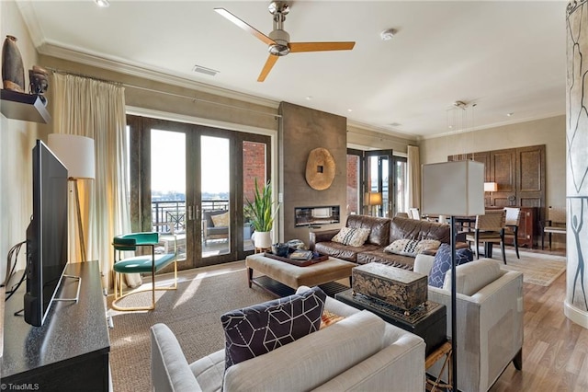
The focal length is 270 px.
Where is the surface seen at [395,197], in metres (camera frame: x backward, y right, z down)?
(-7.47, 2.79, 0.04)

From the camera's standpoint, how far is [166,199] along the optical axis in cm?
409

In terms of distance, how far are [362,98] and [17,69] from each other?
14.8 ft

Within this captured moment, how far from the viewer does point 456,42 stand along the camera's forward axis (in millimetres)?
3061

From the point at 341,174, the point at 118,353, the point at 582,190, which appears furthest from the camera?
the point at 341,174

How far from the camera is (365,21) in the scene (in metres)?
2.70

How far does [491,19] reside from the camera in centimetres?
266

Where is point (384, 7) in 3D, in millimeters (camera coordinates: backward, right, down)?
(-2490, 830, -1723)

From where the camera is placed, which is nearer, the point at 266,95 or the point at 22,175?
the point at 22,175

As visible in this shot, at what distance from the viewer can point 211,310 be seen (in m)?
2.85

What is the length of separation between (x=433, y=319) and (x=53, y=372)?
5.36 feet

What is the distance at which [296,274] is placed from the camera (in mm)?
2764

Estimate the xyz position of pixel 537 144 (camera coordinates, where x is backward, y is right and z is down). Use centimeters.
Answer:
(-614, 552, -115)

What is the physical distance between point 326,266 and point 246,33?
8.73 feet

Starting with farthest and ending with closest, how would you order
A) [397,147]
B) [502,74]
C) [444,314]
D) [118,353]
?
[397,147] → [502,74] → [118,353] → [444,314]

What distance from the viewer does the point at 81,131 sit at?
3232 mm

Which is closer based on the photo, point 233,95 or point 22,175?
point 22,175

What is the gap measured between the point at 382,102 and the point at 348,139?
1521 mm

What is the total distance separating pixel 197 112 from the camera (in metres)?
4.27

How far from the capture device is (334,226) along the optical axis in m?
5.98

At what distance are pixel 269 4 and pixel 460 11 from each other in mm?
1779

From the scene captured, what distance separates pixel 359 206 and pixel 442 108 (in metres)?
2.83

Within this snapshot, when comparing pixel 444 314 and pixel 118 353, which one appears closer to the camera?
pixel 444 314
